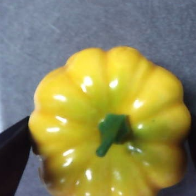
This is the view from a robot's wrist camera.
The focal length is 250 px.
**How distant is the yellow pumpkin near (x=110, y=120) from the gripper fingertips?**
1.2 inches

